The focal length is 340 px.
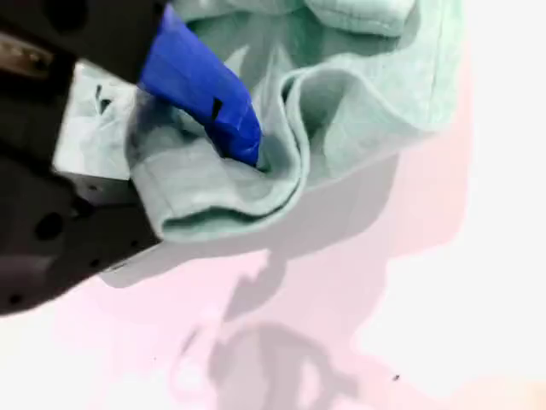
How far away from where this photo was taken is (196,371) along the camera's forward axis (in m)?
0.18

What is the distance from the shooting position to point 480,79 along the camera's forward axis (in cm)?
13.5

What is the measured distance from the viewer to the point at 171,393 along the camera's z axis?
19.0cm

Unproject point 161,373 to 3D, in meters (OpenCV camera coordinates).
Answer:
(-0.067, 0.097, 0.197)

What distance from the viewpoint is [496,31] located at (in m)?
0.14

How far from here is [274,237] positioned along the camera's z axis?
0.17 meters

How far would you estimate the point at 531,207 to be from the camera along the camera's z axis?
0.391 ft

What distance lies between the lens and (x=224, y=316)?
18.0cm

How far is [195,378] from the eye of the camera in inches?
7.19

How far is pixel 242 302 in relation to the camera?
176 mm
